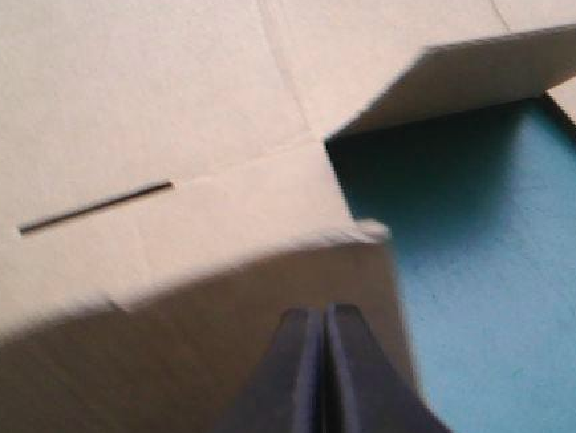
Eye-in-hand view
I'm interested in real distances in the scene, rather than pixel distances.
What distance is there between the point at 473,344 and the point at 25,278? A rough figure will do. 16 centimetres
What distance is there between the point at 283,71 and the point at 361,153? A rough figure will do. 5 centimetres
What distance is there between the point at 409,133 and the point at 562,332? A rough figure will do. 9 centimetres
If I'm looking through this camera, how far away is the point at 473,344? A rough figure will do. 23 centimetres
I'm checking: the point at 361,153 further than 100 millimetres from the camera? yes
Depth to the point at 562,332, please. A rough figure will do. 23 centimetres
